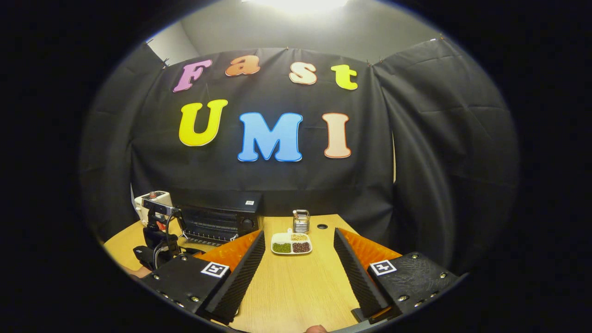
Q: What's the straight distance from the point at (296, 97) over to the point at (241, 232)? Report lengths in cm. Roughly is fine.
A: Approx. 80 cm
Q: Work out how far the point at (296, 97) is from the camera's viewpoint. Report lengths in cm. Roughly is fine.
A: Approx. 75 cm
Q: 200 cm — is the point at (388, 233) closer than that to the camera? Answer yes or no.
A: Yes
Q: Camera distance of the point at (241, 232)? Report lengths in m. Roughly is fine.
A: Approx. 0.44 m
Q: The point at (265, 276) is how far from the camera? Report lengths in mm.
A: Approx. 319 mm
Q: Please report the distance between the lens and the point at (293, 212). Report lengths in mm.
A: Approx. 628 mm
